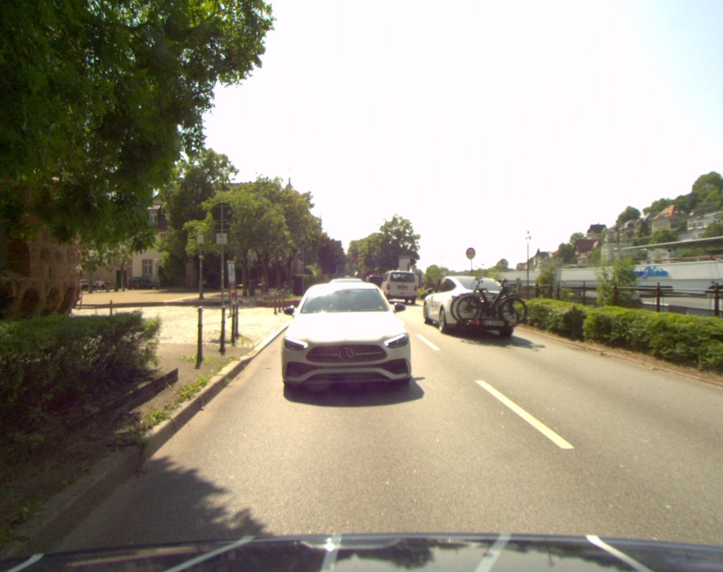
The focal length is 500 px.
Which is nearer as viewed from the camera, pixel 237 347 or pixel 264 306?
pixel 237 347

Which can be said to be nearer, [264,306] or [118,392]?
[118,392]

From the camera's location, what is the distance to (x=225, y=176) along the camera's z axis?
52.5 m

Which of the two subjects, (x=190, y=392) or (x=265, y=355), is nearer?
(x=190, y=392)

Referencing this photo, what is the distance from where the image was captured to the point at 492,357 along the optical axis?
10574 mm

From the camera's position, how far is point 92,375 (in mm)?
4810

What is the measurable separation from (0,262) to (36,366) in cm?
843

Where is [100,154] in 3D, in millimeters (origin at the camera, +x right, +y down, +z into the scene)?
(-2406, -1201, 4433)

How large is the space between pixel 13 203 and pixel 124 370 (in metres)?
3.33

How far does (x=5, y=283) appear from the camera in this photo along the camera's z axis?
10.1 meters

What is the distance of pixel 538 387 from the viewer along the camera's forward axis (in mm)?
7661

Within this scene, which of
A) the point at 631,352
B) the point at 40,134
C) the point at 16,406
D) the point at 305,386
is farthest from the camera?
the point at 631,352

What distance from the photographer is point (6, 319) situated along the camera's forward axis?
10164 mm

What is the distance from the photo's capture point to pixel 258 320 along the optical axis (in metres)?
18.5

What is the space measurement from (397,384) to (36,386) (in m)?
4.22

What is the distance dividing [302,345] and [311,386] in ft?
1.83

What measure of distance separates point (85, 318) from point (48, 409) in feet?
59.4

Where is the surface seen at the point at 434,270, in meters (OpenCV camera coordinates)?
(7.83, -1.79, 56.21)

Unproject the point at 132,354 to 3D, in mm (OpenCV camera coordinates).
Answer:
(-2769, 820, 5834)

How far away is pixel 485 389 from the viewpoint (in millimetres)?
7431

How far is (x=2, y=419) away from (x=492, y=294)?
10320 mm

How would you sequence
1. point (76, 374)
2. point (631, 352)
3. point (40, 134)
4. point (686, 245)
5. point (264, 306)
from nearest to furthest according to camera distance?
point (40, 134), point (76, 374), point (631, 352), point (264, 306), point (686, 245)

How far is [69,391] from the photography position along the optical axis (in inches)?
174
